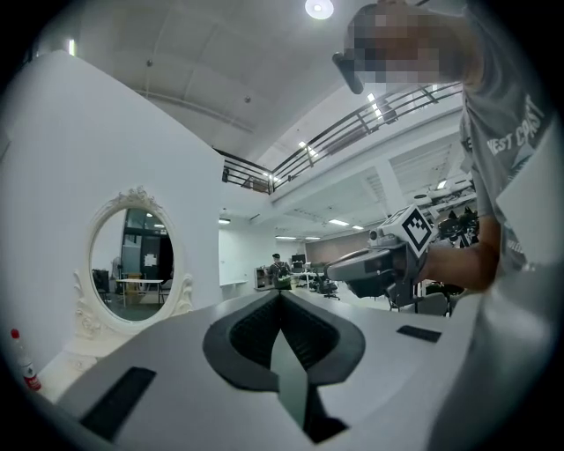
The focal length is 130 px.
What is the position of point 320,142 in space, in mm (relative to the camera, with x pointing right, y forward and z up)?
(869, 2559, 1819)

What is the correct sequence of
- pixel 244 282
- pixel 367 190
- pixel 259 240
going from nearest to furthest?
1. pixel 367 190
2. pixel 244 282
3. pixel 259 240

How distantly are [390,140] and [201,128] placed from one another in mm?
5341

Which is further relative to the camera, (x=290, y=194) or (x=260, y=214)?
(x=260, y=214)

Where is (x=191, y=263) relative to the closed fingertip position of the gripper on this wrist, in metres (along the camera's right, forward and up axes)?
(-0.479, 0.509, -0.150)

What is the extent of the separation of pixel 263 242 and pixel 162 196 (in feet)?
11.802

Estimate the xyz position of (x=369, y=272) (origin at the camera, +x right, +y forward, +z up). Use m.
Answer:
(0.134, 0.172, -0.070)

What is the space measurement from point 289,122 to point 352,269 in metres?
4.722

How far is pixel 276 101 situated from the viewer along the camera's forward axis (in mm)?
3027

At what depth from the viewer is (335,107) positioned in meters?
3.033

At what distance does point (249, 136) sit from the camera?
4.220 m

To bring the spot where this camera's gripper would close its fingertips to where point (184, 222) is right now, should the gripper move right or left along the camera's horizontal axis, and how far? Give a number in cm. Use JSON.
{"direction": "left", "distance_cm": 53.1}

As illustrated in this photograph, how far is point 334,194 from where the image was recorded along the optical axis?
2.709m

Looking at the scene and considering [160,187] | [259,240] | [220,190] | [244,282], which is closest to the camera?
[160,187]

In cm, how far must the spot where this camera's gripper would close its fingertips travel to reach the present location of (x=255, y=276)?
385.6

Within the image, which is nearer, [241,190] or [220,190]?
[220,190]

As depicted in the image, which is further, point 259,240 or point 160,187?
point 259,240

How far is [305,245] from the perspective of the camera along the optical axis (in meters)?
5.341

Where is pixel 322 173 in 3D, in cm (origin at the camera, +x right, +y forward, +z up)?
(75.0, 225.0, 93.2)

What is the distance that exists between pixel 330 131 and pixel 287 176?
1.487m

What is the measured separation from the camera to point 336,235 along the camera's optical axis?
530.3 centimetres

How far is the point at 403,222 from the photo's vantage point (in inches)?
6.44

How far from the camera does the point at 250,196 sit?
288.1cm

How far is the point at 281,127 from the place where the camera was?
3.767 metres

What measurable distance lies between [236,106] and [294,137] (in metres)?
2.305

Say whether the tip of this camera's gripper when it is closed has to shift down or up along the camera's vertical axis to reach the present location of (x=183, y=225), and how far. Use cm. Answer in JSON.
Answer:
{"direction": "up", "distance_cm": 5.2}

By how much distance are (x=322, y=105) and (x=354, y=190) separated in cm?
290.5
